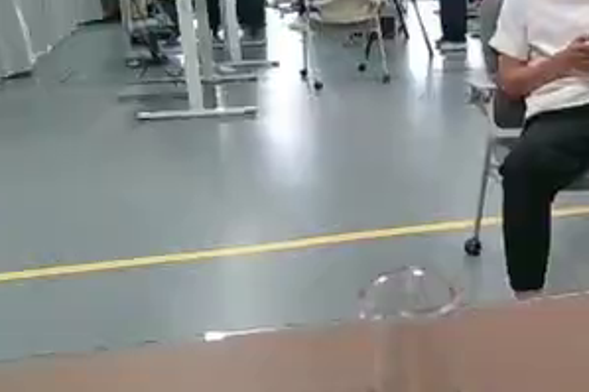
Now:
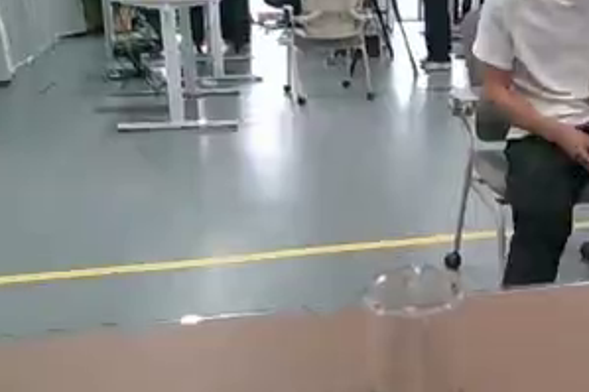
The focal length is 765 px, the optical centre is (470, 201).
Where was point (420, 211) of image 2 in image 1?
[440, 196]
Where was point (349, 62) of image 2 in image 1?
[365, 44]
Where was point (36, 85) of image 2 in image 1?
[57, 75]
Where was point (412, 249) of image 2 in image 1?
[432, 235]
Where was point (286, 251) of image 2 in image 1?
[308, 238]
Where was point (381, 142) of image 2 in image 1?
[398, 126]
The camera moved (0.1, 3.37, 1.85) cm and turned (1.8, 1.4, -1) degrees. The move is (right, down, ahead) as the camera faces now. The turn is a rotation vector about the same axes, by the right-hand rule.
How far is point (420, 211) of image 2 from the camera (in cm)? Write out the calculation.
Same point in image 1: (440, 196)
Lens distortion: small
With the camera's turn undone = (440, 196) rotated by (-1.8, -1.4, 1) degrees = (421, 219)
Disparity in y = 219 - 211 = 8 px, too small to triangulate
Depth ≈ 311.7 cm
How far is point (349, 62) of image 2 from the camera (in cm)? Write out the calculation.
Same point in image 1: (365, 44)
Lens distortion: small
With the camera's turn undone = (365, 44) rotated by (-1.8, -1.4, 1) degrees = (349, 66)
Disparity in y = 66 - 62 = 4 px, too small to triangulate
Depth ≈ 596.1 cm
